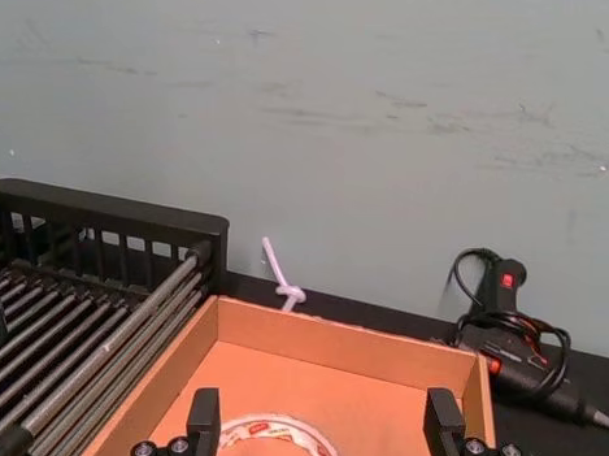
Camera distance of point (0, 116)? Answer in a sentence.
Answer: The distance from the camera to point (0, 116) is 20.9in.
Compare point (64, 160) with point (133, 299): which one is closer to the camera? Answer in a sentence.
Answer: Out of point (64, 160) and point (133, 299), closest to the camera is point (133, 299).
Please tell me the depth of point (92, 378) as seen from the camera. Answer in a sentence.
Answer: The distance from the camera to point (92, 378) comes out to 10.4in.
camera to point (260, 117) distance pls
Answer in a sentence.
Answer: Point (260, 117) lies at roughly 17.5in from the camera.
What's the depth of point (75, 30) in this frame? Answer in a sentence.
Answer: Point (75, 30) has a depth from the camera of 18.4in.
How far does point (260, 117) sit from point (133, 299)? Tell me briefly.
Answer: Straight-line distance, point (133, 299) to point (260, 117): 7.4in.
